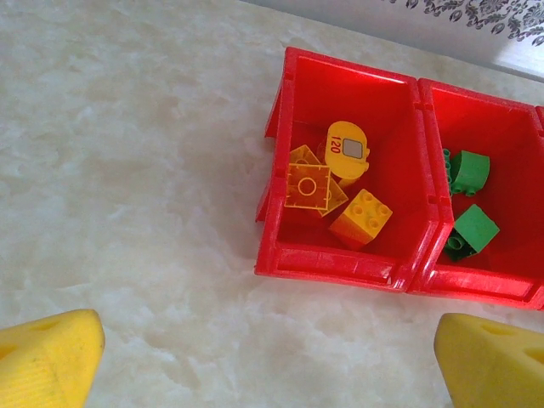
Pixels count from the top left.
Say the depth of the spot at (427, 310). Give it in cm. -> Around 28.8 cm
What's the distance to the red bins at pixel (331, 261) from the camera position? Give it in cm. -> Around 24.7 cm
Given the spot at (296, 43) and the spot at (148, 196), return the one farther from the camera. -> The spot at (296, 43)
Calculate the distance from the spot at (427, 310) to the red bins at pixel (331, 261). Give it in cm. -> Around 11.2 cm
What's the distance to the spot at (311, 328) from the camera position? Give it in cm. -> Around 26.3 cm
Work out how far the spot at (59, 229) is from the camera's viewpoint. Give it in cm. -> Around 25.6 cm
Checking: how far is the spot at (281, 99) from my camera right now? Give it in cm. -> Around 25.5 cm
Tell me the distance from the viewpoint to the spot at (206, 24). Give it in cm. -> Around 38.3 cm
